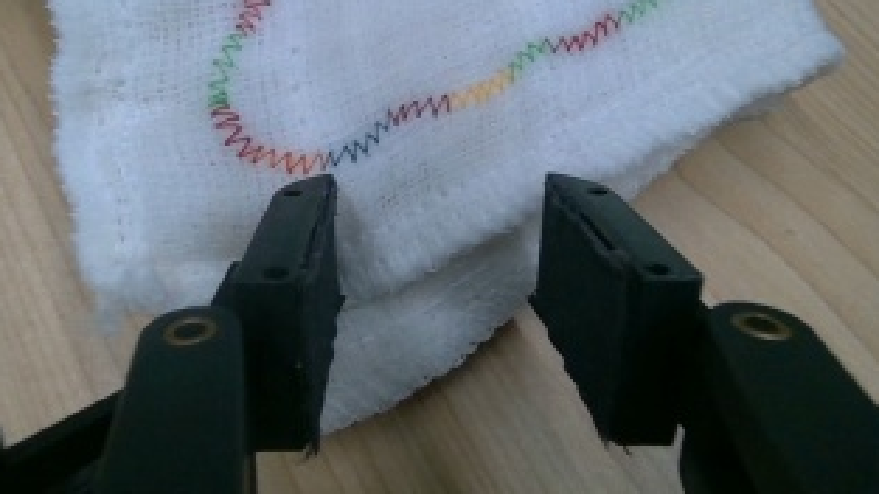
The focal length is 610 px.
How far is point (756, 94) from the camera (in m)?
0.11
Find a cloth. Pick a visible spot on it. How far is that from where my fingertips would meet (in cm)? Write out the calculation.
Where the fingertips would meet: pixel (437, 214), depth ≈ 11.2 cm
Cloth: pixel (436, 21), depth ≈ 11.7 cm
Forward = object depth - fingertip depth = 11.7 - 11.2 = 0.5 cm
Right of the fingertips ≈ 0.0 cm
Down from the fingertips ≈ -3.7 cm
Distance = sqrt(forward^2 + right^2 + down^2) = sqrt(0.5^2 + 0.0^2 + (-3.7)^2) = 3.7 cm
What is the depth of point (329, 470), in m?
0.11
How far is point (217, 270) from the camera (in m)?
0.09
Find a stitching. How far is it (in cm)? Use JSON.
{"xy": [296, 161], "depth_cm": 10.6}
